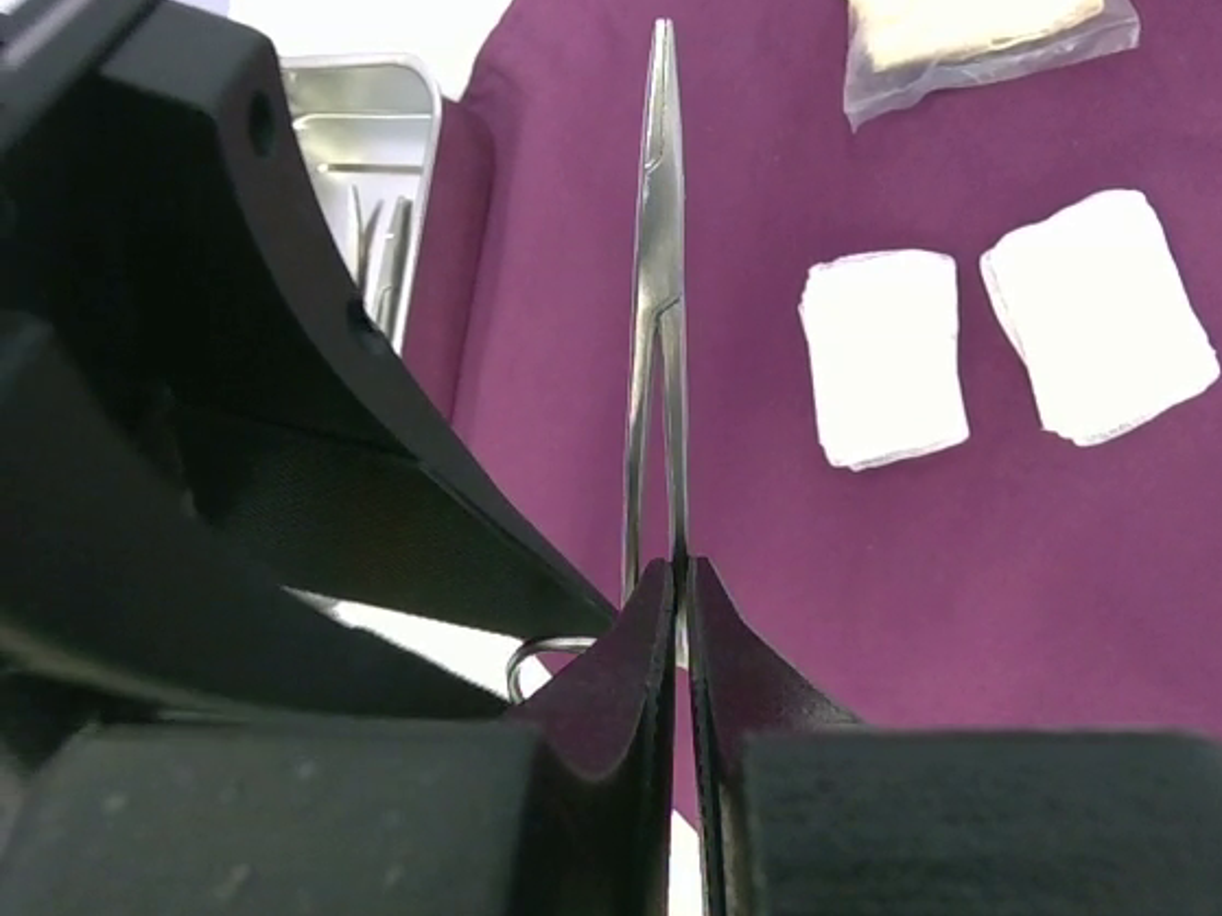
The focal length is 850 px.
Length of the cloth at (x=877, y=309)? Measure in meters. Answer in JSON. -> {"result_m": 0.072}
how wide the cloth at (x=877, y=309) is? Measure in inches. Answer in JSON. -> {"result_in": 1.9}
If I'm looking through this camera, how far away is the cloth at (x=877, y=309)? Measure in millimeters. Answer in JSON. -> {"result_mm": 292}
